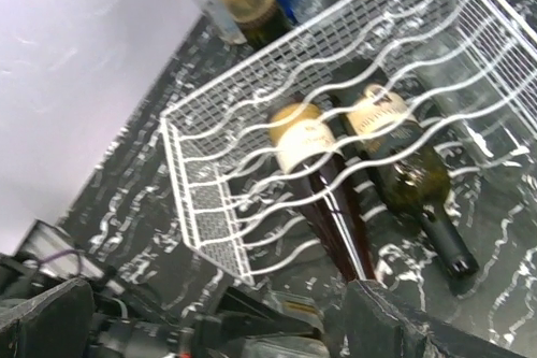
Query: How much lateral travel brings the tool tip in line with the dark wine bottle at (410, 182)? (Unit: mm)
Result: right: 185 mm
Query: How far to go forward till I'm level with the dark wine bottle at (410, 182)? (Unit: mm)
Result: around 265 mm
